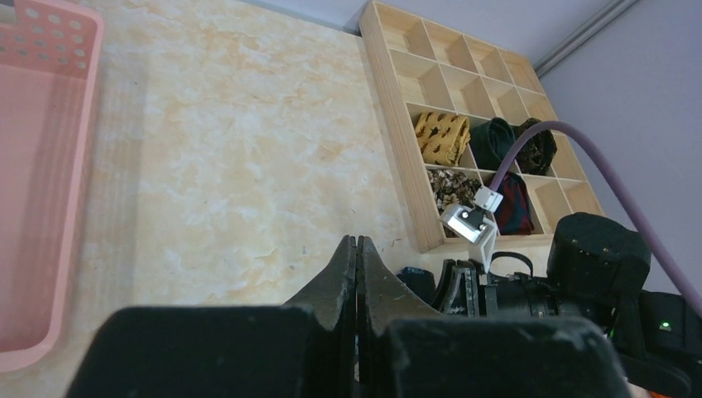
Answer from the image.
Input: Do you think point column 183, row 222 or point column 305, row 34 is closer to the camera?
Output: Point column 183, row 222
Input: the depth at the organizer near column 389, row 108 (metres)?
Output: 0.559 metres
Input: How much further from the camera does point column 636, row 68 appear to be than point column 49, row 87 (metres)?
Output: 0.358 metres
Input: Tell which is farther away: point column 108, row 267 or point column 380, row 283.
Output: Point column 108, row 267
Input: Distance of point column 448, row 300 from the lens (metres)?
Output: 0.328 metres
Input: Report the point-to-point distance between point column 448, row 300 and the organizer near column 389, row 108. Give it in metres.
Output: 0.332 metres
